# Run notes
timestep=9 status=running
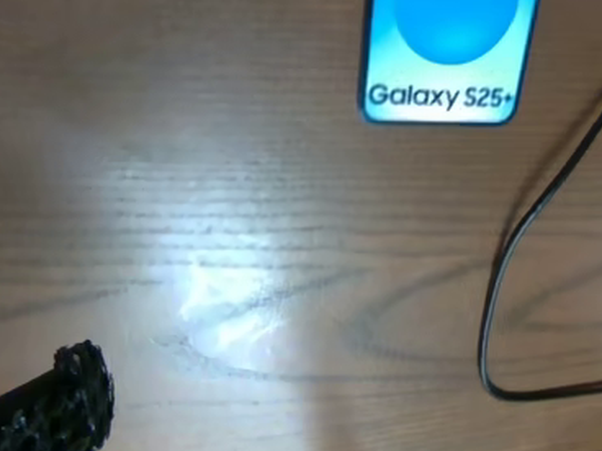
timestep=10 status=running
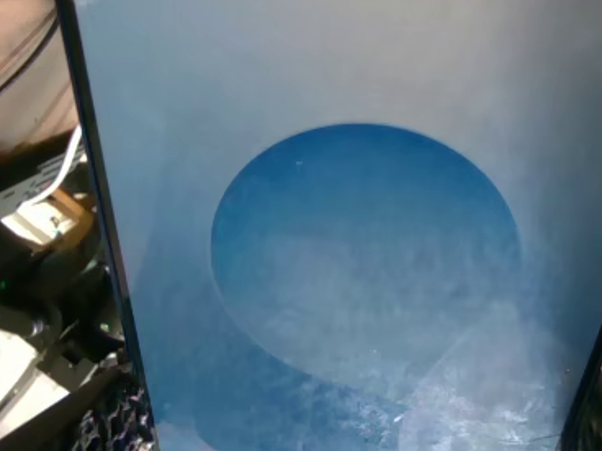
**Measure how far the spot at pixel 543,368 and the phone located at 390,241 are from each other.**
3.2 cm

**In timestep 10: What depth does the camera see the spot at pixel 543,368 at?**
7.8 cm

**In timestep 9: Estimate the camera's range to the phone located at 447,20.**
21.3 cm

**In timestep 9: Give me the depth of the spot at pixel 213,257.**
25.9 cm

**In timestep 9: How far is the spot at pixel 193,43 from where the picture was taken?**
21.3 cm

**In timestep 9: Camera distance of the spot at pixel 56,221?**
23.9 cm

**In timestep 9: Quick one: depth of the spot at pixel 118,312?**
26.5 cm

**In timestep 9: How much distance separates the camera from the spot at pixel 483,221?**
27.3 cm

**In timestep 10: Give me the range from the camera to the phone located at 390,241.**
7.3 cm

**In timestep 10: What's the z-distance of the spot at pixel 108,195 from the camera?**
7.8 cm

